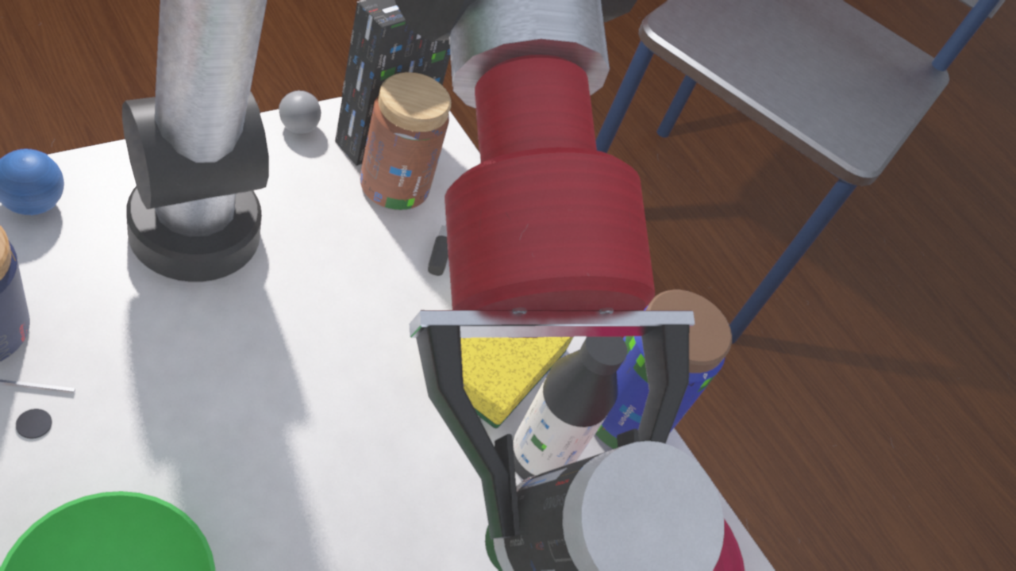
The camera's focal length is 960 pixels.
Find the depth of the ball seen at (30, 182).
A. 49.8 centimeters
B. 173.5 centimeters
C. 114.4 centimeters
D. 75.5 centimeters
D. 75.5 centimeters
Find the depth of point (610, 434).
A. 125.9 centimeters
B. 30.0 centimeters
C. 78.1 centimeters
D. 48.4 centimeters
C. 78.1 centimeters
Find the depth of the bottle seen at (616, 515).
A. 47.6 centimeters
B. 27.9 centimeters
B. 27.9 centimeters
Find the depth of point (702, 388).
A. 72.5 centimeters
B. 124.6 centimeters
A. 72.5 centimeters
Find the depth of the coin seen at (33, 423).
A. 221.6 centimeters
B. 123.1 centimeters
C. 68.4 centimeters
C. 68.4 centimeters
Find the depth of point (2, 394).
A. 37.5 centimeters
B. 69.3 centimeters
B. 69.3 centimeters
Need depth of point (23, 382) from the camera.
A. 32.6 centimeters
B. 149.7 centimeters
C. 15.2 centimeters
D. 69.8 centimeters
D. 69.8 centimeters
